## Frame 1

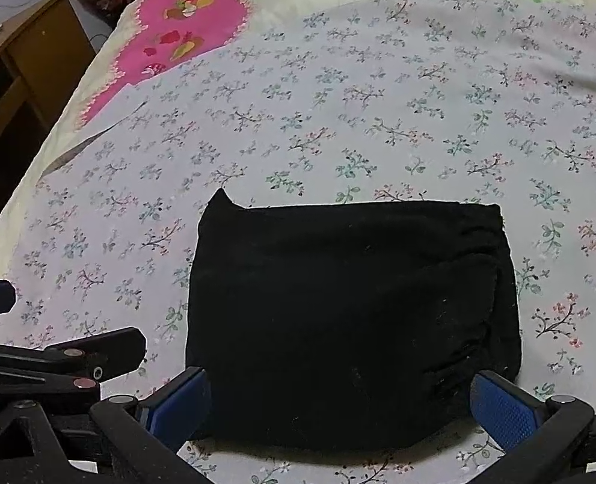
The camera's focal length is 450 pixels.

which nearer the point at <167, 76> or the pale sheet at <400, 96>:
the pale sheet at <400, 96>
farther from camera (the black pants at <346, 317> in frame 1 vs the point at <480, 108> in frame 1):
the point at <480, 108> in frame 1
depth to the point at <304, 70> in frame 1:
64.3 centimeters
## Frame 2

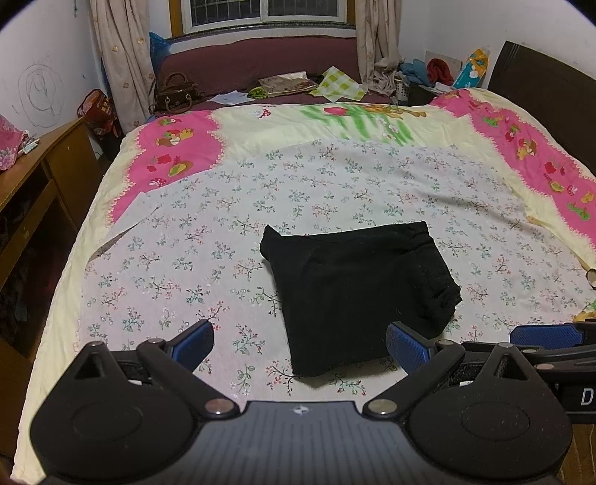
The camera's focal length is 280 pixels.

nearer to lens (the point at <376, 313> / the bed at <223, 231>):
the point at <376, 313>
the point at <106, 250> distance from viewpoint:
50.1 centimeters
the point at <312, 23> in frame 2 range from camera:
158.1 centimeters
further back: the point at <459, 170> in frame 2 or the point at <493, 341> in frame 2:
the point at <459, 170> in frame 2
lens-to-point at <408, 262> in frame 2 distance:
40.7 centimeters
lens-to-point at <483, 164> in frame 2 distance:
70.6 centimeters
